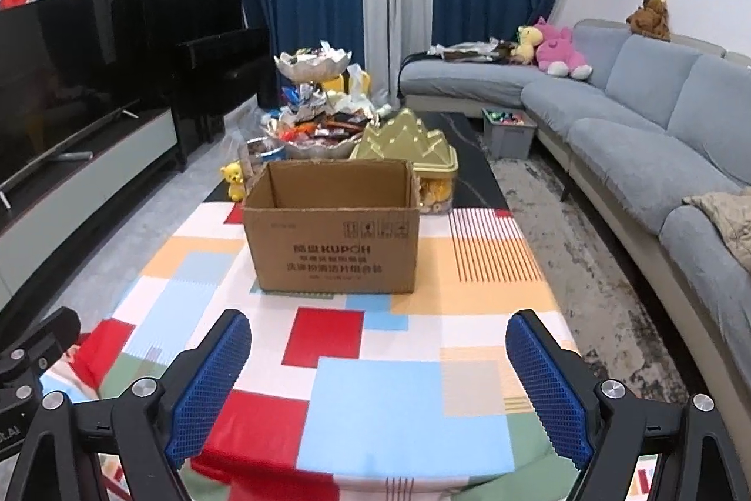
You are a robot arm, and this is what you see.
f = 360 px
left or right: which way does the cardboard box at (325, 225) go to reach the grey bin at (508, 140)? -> right
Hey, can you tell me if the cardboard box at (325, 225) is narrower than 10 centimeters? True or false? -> false
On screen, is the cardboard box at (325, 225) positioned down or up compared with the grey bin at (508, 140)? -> down
